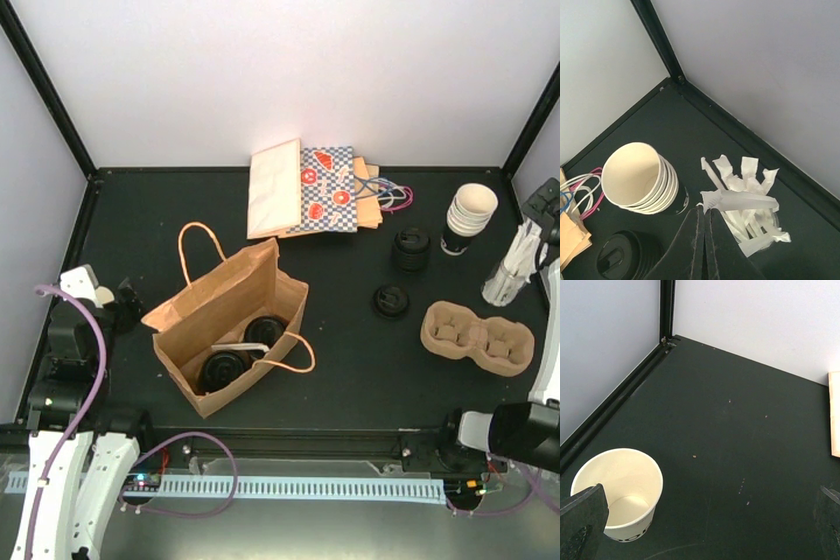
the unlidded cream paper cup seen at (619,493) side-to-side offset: 0.126 m left
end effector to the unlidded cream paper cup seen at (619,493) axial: 0.162 m
